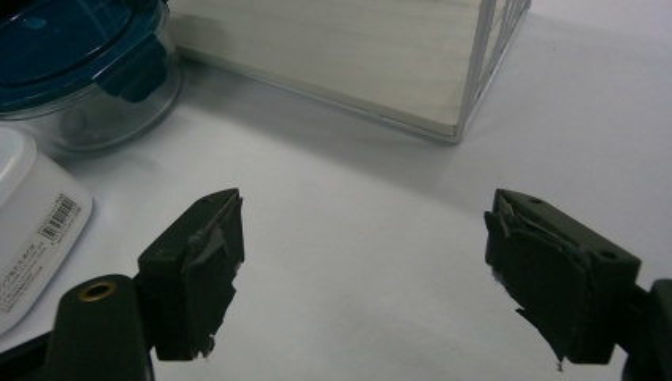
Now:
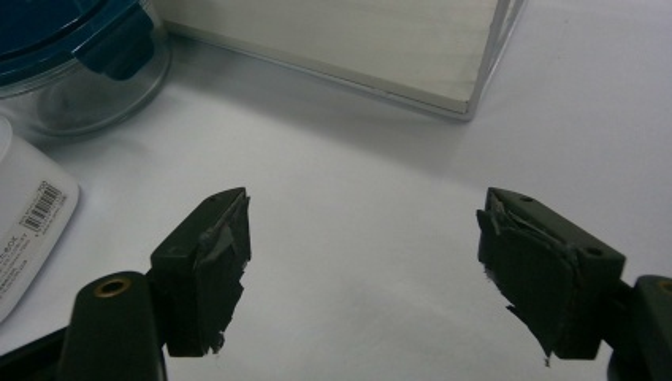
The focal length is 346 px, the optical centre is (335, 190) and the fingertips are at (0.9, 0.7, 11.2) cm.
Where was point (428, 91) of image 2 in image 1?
[418, 115]
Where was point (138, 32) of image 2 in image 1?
[152, 59]
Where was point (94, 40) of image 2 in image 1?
[113, 66]
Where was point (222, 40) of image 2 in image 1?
[230, 65]
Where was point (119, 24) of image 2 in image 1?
[136, 52]
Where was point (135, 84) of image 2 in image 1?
[148, 106]
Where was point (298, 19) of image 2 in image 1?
[301, 46]
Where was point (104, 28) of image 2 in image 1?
[123, 56]
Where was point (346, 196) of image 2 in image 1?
[340, 210]
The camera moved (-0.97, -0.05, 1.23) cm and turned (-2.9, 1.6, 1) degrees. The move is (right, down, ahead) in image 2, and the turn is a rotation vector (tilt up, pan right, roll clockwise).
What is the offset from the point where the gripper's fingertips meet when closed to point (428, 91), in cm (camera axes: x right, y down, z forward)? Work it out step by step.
In image 1: (418, 115)
Lens distortion: small
Corrected for the turn = (418, 115) rotated by (2.9, -1.6, -1) degrees = (407, 96)
Disparity in x = 407 - 428 = -21 px
Pixels from centre = 407 - 335 = 72 px
Depth = (focal length * move right - pixels from centre * move ahead) / disparity = (346 * (-0.97) - 72 * 1.23) / (-21) = (-335.62 - 88.56) / (-21) = -424.18 / (-21) = 20.2 cm
Right of the camera = (x - centre x) * depth / focal length = (428 - 335) * 20.2 / 346 = 5.4 cm
Down from the camera = (y - centre y) * depth / focal length = (91 - 190) * 20.2 / 346 = -5.8 cm
From the fingertips = (right, down, depth) - fingertips = (5.4, -5.8, 20.2) - (0.9, 0.7, 11.2) = (4.5, -6.5, 9.0) cm
Between the fingers? no
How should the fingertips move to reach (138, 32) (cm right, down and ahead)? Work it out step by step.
In image 1: (152, 59)
Lens distortion: small
Corrected for the turn = (152, 59) rotated by (2.9, -1.6, -1) degrees = (133, 40)
Disparity in y = 40 - 32 = 8 px, too small to triangulate
Depth: about 20.5 cm
Right of the camera = (x - centre x) * depth / focal length = (138 - 335) * 20.5 / 346 = -11.7 cm
Down from the camera = (y - centre y) * depth / focal length = (32 - 190) * 20.5 / 346 = -9.4 cm
From the fingertips = (right, down, depth) - fingertips = (-11.7, -9.4, 20.5) - (0.9, 0.7, 11.2) = (-12.6, -10.1, 9.3) cm
Between the fingers? no
